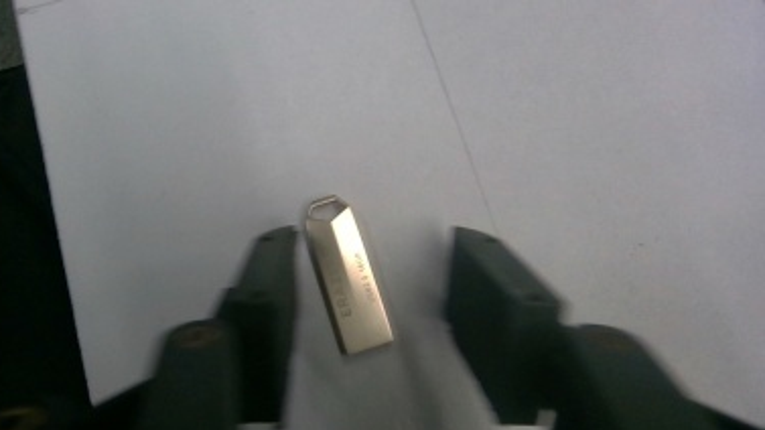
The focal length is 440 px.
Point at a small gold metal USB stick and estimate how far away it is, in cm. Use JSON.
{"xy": [348, 276], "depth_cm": 10.9}
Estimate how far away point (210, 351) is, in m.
0.063
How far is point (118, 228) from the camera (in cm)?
11.4
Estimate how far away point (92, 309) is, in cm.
11.1
